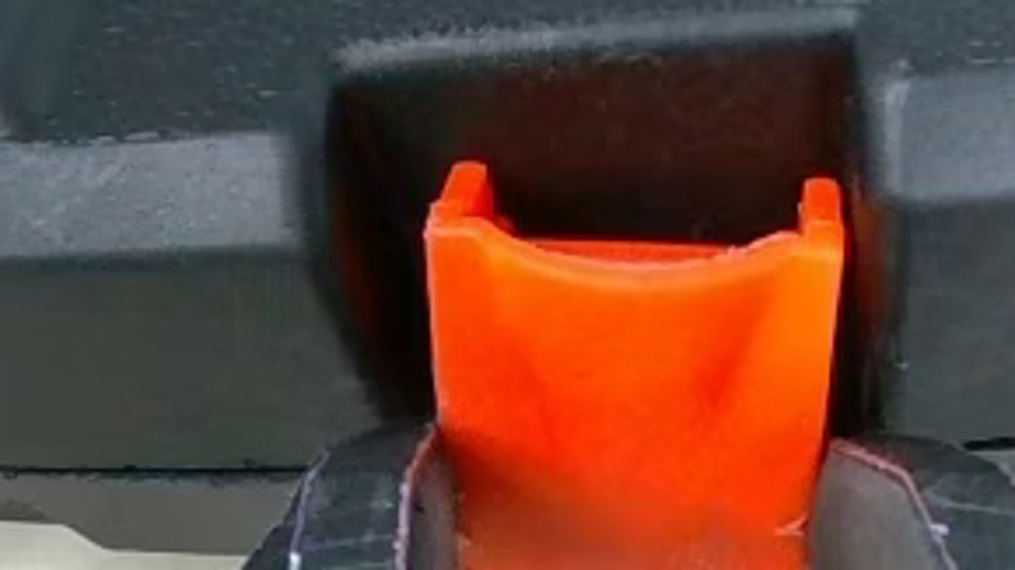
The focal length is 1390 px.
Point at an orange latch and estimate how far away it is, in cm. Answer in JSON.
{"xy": [631, 386], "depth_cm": 9.7}
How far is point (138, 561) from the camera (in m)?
0.150
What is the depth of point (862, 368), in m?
0.101
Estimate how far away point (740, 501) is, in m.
0.102
